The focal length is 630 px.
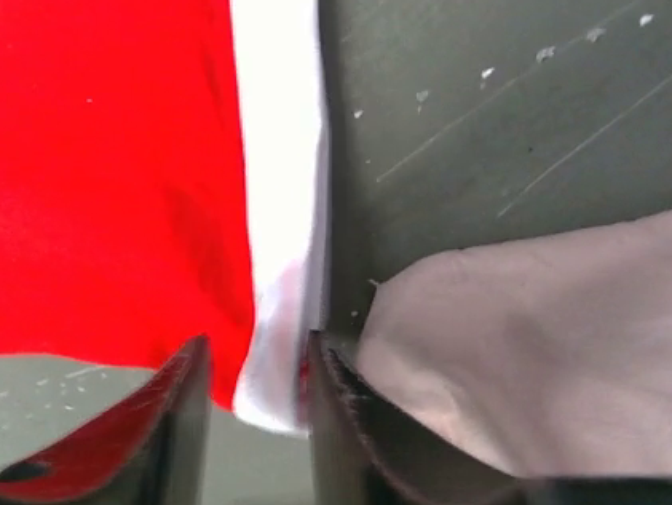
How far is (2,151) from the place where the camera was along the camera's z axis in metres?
0.165

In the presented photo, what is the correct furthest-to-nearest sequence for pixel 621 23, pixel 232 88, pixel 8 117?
pixel 8 117
pixel 232 88
pixel 621 23

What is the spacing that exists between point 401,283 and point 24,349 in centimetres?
14.1

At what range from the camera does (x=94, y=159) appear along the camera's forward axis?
0.159 meters

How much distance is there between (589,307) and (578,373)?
0.015 meters

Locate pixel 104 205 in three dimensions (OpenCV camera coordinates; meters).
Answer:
(-0.063, -0.013, 0.164)

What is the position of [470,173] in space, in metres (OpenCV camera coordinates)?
(0.029, -0.017, 0.140)

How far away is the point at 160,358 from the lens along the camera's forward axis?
19.2 centimetres

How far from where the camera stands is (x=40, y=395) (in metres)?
0.228

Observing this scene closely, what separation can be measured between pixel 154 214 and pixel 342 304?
0.180 feet

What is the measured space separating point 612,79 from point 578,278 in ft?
0.131

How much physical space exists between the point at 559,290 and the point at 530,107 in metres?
0.038

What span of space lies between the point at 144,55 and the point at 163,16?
0.034ft

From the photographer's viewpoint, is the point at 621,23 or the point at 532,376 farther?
the point at 532,376

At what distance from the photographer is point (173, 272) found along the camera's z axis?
16.4 cm

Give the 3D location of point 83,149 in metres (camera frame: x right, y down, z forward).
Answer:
(-0.066, -0.027, 0.159)

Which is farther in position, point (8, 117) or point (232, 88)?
point (8, 117)

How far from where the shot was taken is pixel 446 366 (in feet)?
0.457

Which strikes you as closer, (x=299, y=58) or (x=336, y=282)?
(x=299, y=58)

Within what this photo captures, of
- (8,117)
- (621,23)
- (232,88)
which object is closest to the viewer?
(621,23)

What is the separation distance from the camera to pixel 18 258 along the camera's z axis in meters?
0.183

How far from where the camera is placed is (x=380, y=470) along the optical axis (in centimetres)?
7.4

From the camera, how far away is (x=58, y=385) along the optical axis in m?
0.222
